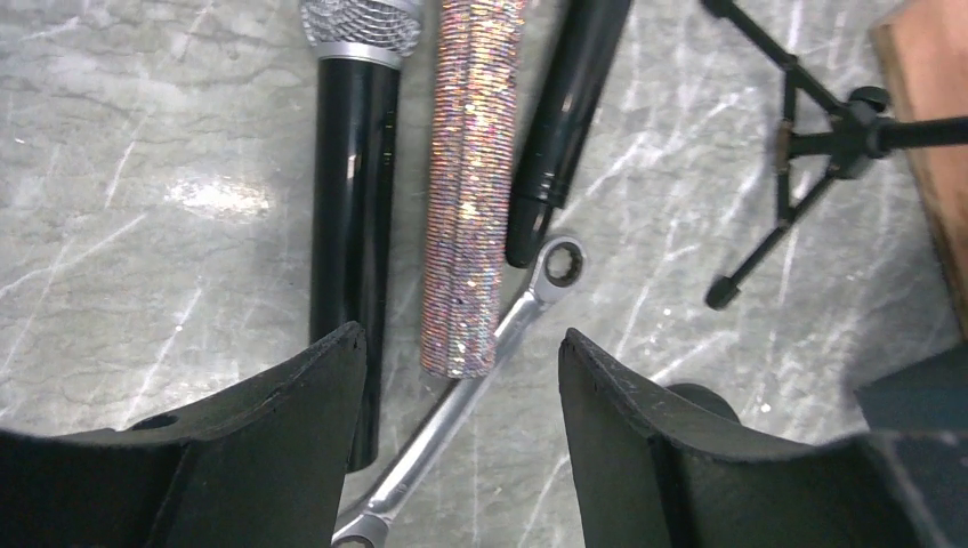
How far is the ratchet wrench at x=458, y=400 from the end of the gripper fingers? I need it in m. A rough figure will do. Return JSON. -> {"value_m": 0.14}
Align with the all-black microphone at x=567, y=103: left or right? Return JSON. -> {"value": "right"}
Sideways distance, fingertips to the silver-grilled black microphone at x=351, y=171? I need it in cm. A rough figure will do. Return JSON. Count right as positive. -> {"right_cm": -5}
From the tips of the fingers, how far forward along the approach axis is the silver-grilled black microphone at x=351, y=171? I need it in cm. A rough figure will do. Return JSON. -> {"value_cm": 8}
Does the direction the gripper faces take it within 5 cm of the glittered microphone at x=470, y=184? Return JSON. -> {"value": true}
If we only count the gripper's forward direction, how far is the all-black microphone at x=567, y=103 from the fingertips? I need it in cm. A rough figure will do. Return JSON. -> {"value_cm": 14}
